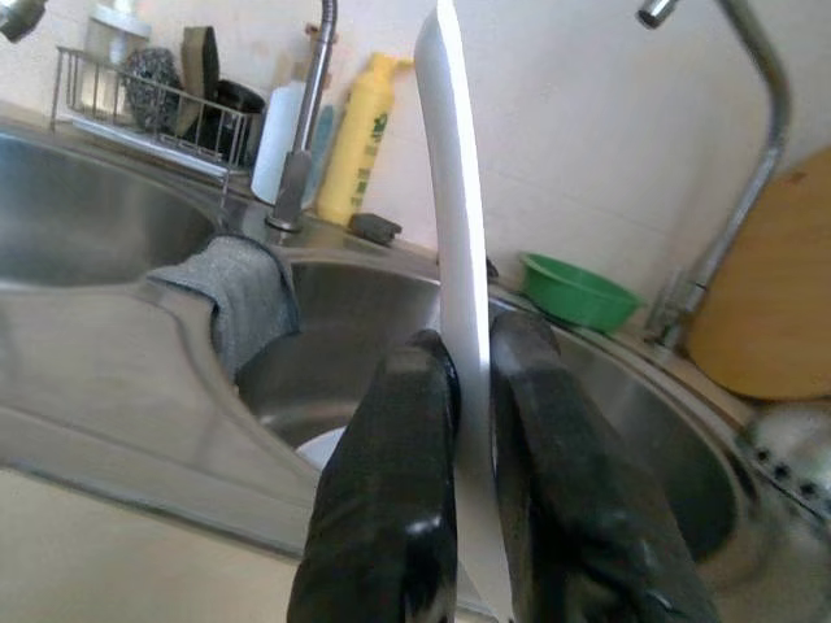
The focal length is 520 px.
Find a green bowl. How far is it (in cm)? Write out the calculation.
Position in the image: (569, 292)
Edge pixels: (525, 276), (629, 316)
Size in pixels = √((629 − 525)² + (316 − 276)²) = 111 px
Physical size ≈ 11.9 cm
Distance = focal length × physical size ÷ size in pixels = 520 × 11.9 ÷ 111 = 55.7 cm
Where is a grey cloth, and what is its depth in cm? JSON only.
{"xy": [247, 282], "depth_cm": 37.2}
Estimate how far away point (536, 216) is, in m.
0.640
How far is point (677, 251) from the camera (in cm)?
64.8
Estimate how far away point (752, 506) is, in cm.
31.2
